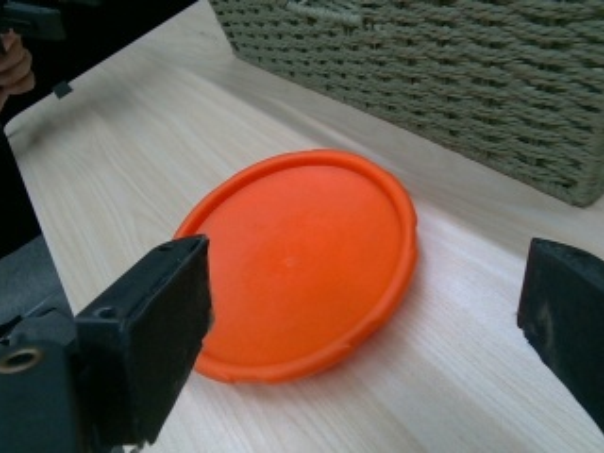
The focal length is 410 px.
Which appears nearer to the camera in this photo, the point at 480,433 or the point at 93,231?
the point at 480,433

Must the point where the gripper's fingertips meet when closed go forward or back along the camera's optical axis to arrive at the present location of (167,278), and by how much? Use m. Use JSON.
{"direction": "back", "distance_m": 0.033}

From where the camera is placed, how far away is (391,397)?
0.175m

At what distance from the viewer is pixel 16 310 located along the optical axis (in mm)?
1399

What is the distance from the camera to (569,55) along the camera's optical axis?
0.514 feet

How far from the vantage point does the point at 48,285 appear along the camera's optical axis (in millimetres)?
1413

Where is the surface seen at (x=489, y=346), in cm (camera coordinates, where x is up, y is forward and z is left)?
(-5.2, 17.4, -8.2)

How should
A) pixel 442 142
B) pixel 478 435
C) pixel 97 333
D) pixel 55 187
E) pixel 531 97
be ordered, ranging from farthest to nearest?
pixel 55 187
pixel 442 142
pixel 531 97
pixel 478 435
pixel 97 333

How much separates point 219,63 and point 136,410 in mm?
441

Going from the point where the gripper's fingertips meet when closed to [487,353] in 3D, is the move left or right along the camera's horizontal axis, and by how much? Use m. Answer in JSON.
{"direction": "right", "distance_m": 0.065}

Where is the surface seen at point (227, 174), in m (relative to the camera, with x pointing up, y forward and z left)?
(0.040, 0.318, 0.057)

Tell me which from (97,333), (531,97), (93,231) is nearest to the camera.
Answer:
(97,333)

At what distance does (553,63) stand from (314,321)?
0.156m

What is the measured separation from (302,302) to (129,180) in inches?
8.92

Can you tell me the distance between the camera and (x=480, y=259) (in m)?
0.200

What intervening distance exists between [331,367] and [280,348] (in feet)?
0.085

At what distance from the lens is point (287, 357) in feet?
0.628

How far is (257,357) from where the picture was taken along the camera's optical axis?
19.8 cm

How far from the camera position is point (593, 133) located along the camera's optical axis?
165 mm

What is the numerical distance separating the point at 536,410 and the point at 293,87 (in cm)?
30.5

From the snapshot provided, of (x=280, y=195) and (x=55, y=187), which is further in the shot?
(x=55, y=187)

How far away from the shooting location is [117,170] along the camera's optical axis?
37.9 cm

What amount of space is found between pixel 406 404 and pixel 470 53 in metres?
0.165

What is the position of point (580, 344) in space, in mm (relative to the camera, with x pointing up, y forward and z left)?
(-23, 75, -53)

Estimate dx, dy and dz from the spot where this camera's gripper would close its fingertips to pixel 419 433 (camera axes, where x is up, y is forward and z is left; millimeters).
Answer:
(-77, 51, -33)

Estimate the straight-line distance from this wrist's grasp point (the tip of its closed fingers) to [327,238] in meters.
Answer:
0.122

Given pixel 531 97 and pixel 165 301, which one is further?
pixel 531 97
